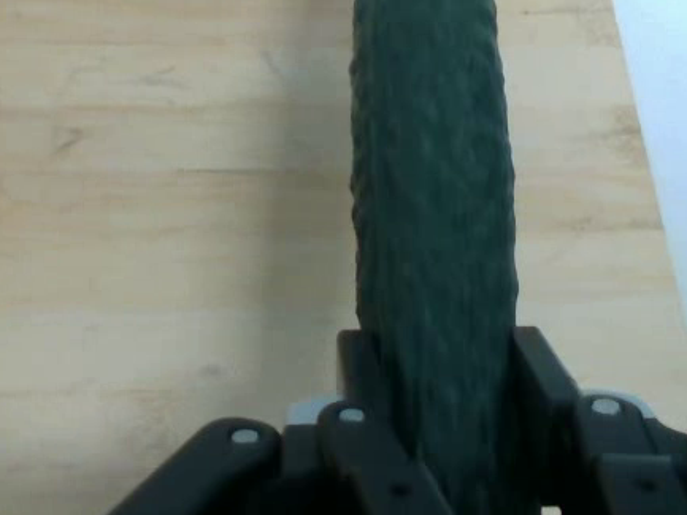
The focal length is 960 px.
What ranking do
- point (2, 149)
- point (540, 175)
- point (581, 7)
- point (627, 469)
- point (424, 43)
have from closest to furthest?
1. point (627, 469)
2. point (424, 43)
3. point (2, 149)
4. point (540, 175)
5. point (581, 7)

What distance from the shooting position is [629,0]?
1.263 ft

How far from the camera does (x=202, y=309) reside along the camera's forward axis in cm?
28.6

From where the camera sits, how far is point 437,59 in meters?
0.209

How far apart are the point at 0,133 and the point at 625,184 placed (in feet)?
0.672

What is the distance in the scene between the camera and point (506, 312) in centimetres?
19.1

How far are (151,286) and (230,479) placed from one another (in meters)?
0.160

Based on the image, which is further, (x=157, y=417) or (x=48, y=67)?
(x=48, y=67)

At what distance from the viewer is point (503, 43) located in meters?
0.347

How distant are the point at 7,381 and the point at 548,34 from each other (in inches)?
8.67

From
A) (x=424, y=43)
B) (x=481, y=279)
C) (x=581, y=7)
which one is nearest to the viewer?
(x=481, y=279)

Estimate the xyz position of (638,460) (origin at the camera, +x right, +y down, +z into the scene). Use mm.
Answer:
(39, 27, 130)

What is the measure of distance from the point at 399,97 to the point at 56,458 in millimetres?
138

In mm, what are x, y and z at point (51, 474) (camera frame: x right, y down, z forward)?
(-80, 59, 258)

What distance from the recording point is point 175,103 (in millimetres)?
315

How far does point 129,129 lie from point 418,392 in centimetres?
16.8

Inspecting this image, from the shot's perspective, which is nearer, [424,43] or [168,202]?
[424,43]

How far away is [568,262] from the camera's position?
1.025 ft

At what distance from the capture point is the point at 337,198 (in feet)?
1.015

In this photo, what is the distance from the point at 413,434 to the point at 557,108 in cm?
19.2

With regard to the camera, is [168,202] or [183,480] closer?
[183,480]

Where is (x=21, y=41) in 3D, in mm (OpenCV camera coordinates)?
(-107, -72, 317)

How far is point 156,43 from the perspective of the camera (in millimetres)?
324
